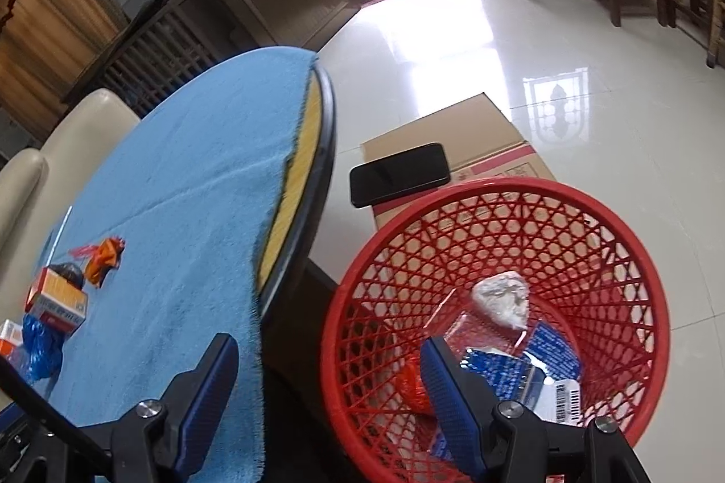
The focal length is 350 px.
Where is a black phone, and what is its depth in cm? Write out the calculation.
Pixel: (416, 170)
Edges: (350, 189), (447, 161)
Apparent size = sqrt((447 - 350)**2 + (189 - 161)**2) = 101 px
True size ~ 14.3 cm
Depth = focal length * true size / apparent size = 350 * 14.3 / 101 = 49.6 cm
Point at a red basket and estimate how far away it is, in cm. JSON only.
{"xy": [593, 277], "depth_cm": 21.9}
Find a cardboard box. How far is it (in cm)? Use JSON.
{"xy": [482, 144], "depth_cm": 43.6}
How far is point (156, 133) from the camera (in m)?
0.616
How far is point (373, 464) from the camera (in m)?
0.181
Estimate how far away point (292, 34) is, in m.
1.784
